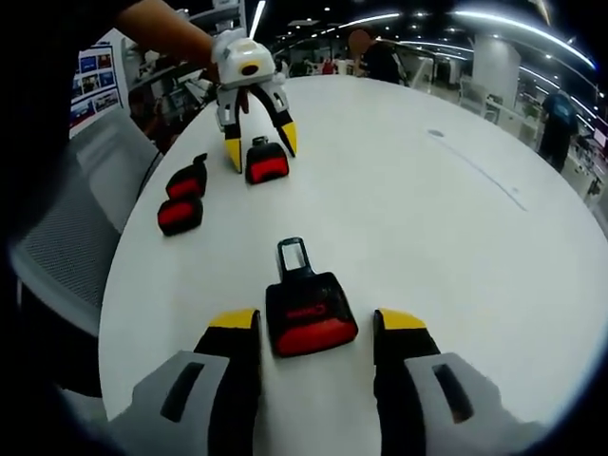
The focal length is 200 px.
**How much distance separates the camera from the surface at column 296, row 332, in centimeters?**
9.9 centimeters

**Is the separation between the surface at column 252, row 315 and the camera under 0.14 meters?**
Yes

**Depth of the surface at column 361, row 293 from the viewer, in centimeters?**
13.9 centimeters

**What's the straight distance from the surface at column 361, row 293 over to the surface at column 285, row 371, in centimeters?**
7.8 centimeters

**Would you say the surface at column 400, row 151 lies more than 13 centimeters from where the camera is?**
Yes

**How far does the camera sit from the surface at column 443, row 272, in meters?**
0.140 meters

